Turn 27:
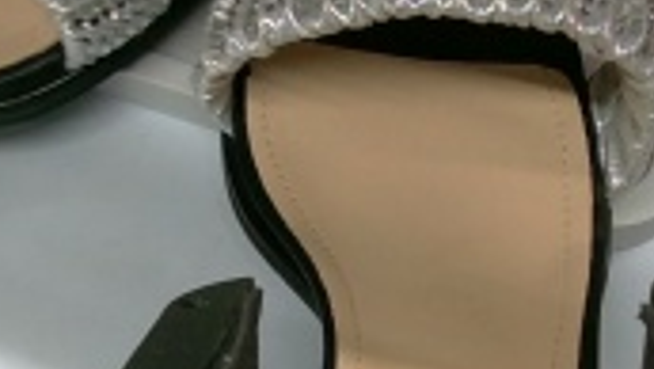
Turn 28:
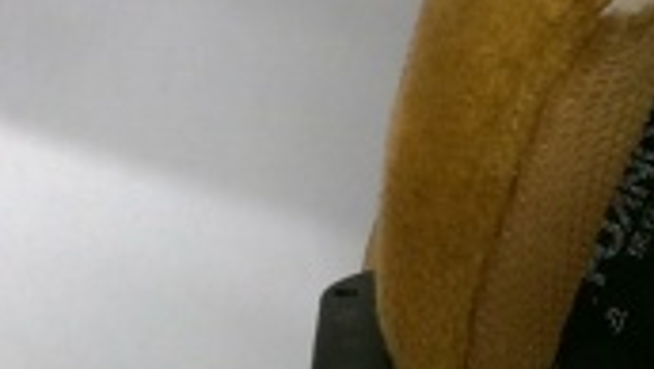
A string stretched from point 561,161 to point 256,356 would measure 16 centimetres.
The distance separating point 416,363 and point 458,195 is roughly 2 centimetres.
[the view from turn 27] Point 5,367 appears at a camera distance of 19 centimetres.
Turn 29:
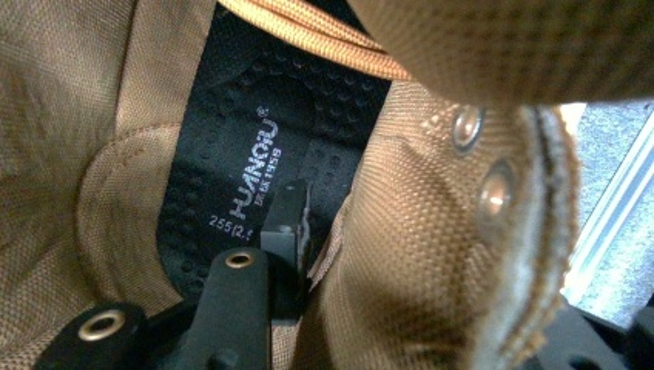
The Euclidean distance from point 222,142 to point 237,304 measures 9 centimetres.
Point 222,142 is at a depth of 14 centimetres.
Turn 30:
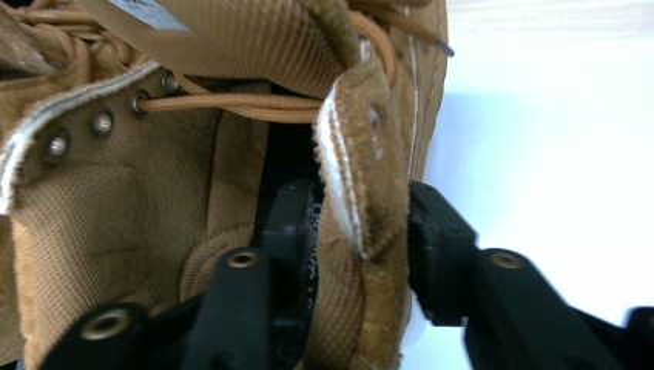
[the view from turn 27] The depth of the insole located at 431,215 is 17 centimetres.
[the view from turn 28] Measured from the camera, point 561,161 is 7 centimetres away.
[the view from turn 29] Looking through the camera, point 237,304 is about 6 centimetres away.
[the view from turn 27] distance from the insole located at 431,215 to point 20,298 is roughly 10 centimetres
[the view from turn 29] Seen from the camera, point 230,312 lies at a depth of 6 centimetres.
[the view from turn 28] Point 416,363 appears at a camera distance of 8 centimetres.
